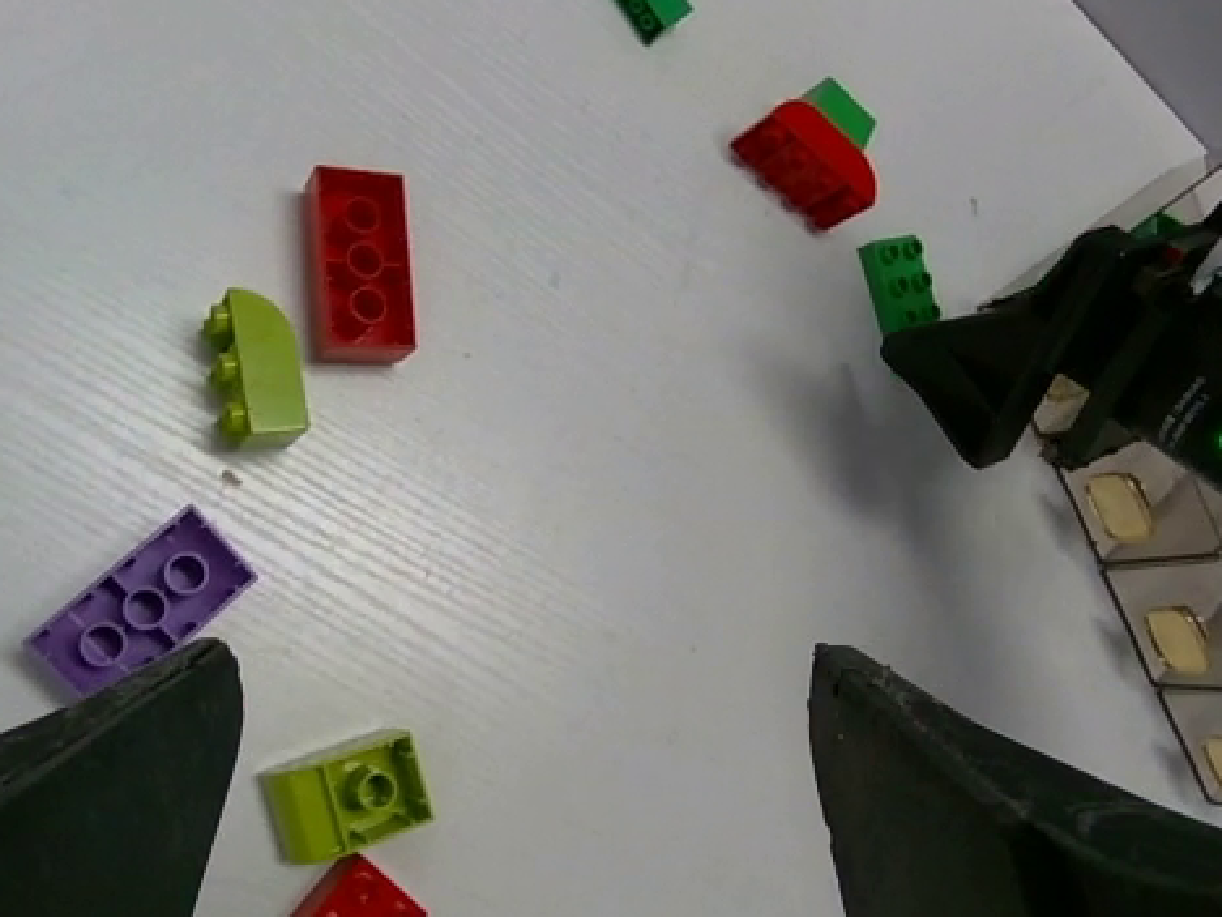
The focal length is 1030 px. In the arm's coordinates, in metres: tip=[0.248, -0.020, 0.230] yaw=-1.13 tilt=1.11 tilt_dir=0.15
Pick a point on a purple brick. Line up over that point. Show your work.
Purple brick: at (178, 578)
Where the gripper would land: (218, 687)
Error right in the image ≈ -0.017 m
Error up in the image ≈ 0.034 m
Image right, in the arm's axes = (cos(yaw), sin(yaw)) = (cos(-1.13), sin(-1.13)) = (0.427, -0.904)
Image up, in the arm's axes = (-sin(yaw), cos(yaw)) = (0.904, 0.427)
Move = error right · image right + error up · image up = -0.017 · (0.427, -0.904) + 0.034 · (0.904, 0.427) = (0.023, 0.030) m
Target = tip + move = (0.248, -0.020) + (0.023, 0.030) = (0.271, 0.010) m
Length of the move = √(0.023² + 0.030²) = 0.038 m
Lined up before the move (within 0.02 m)? 0.038 ≥ 0.02, so no
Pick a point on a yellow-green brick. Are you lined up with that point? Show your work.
Yellow-green brick: at (254, 372)
Where the gripper would land: (218, 687)
Error right in the image ≈ 0.000 m
Error up in the image ≈ 0.098 m
Image right, in the arm's axes = (cos(yaw), sin(yaw)) = (cos(-1.13), sin(-1.13)) = (0.427, -0.904)
Image up, in the arm's axes = (-sin(yaw), cos(yaw)) = (0.904, 0.427)
Move = error right · image right + error up · image up = 0.000 · (0.427, -0.904) + 0.098 · (0.904, 0.427) = (0.089, 0.042) m
Target = tip + move = (0.248, -0.020) + (0.089, 0.042) = (0.337, 0.022) m
Length of the move = √(0.089² + 0.042²) = 0.098 m
Lined up (within 0.02 m)? 0.098 ≥ 0.02, so no
